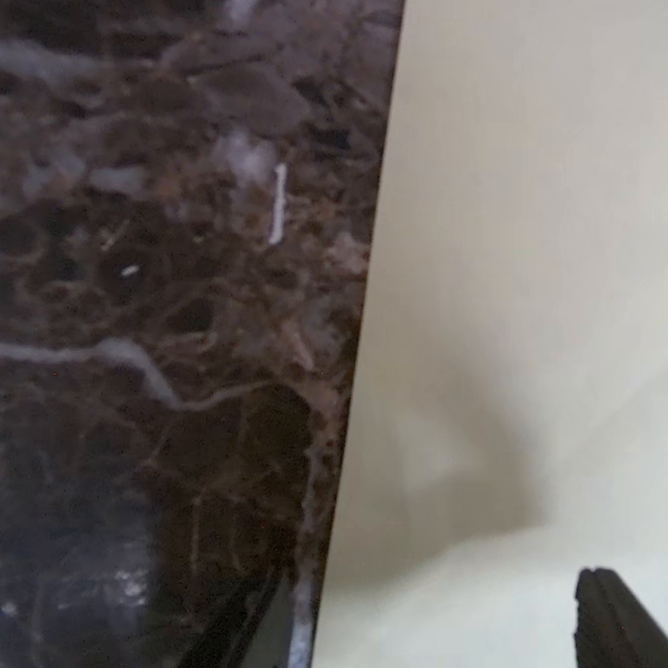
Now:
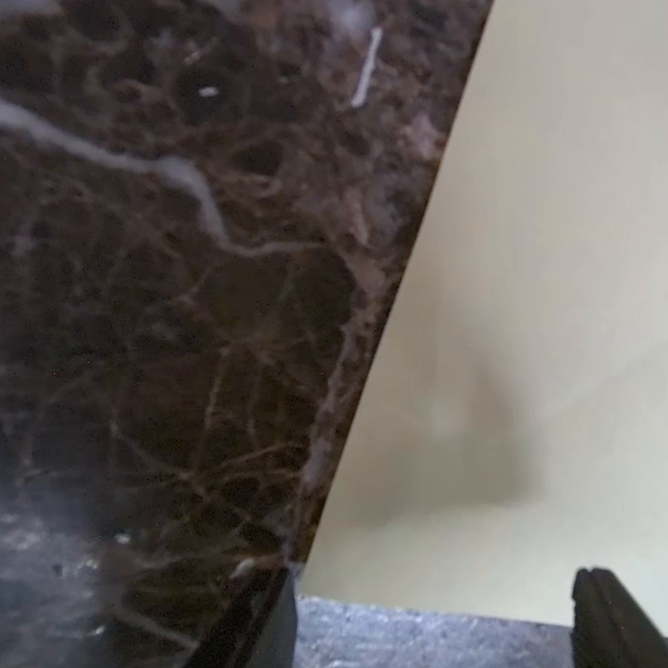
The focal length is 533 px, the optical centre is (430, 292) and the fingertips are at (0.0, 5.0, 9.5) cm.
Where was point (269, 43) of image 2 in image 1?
[177, 209]
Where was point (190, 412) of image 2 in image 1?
[176, 563]
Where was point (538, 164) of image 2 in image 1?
[471, 244]
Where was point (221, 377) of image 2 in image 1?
[198, 525]
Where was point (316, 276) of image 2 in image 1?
[269, 410]
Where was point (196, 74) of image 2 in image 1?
[115, 258]
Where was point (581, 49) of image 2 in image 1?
[493, 121]
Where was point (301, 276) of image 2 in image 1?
[254, 414]
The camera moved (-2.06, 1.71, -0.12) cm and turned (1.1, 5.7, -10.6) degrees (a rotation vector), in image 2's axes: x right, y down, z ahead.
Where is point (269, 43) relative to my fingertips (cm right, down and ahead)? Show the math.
Match in image 1: (177, 209)
Lens distortion: small
With the camera's turn undone = (177, 209) rotated by (-1.1, -5.7, 10.6) degrees = (130, 163)
Disparity in x = 130 − 269 = -139 px
Pixels from centre = 130 − 430 = -300 px
Depth = (focal length × move right − pixels from centre × move ahead) ÷ disparity = (533 × (-2.06) − (-300) × (-0.12)) ÷ (-139) = (-1097.98 − 36) ÷ (-139) = -1133.98 ÷ (-139) = 8.2 cm
Right of the camera ≈ -2.5 cm
Down from the camera ≈ -3.6 cm
From the fingertips = (right, down, depth) − fingertips = (-2.5, -3.6, 8.2) − (0.0, 5.0, 9.5) = (-2.5, -8.6, -1.3) cm
Between the fingers? no
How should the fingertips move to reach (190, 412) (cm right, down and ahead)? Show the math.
Match in image 1: (176, 563)
Lens distortion: small
With the camera's turn undone = (176, 563) rotated by (-1.1, -5.7, 10.6) degrees = (54, 533)
Disparity in x = 54 − 190 = -136 px
Pixels from centre = 54 − 430 = -376 px
Depth = (focal length × move right − pixels from centre × move ahead) ÷ disparity = (533 × (-2.06) − (-376) × (-0.12)) ÷ (-136) = (-1097.98 − 45.12) ÷ (-136) = -1143.1 ÷ (-136) = 8.4 cm
Right of the camera = (x − centre x) × depth ÷ focal length = (190 − 430) × 8.4 ÷ 533 = -3.8 cm
Down from the camera = (y − centre y) × depth ÷ focal length = (412 − 292) × 8.4 ÷ 533 = 1.9 cm
From the fingertips = (right, down, depth) − fingertips = (-3.8, 1.9, 8.4) − (0.0, 5.0, 9.5) = (-3.8, -3.1, -1.1) cm
Between the fingers? no
